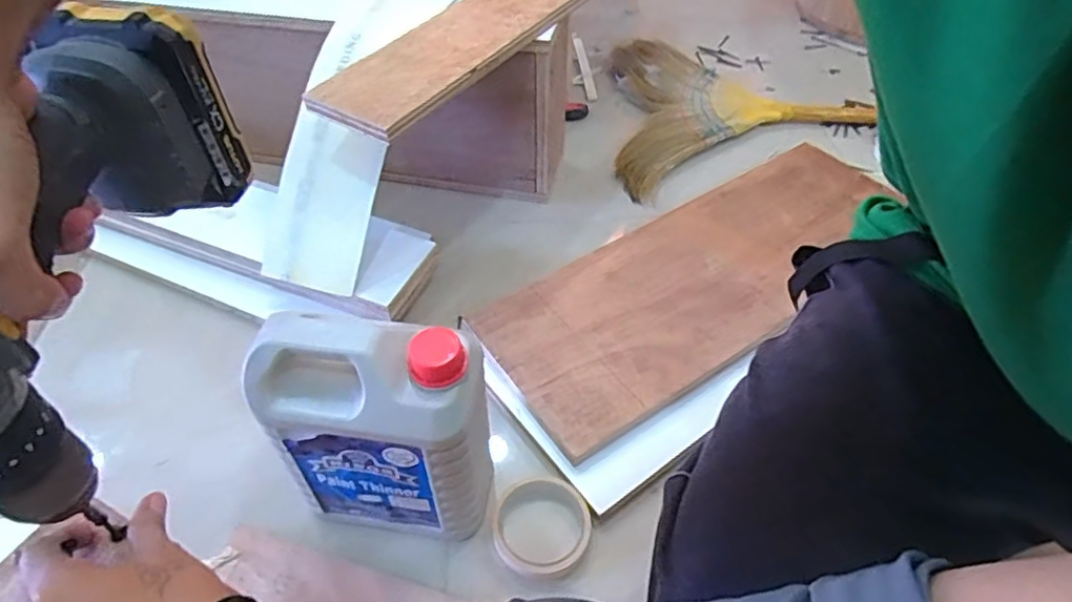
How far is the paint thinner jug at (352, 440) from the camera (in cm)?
54.3
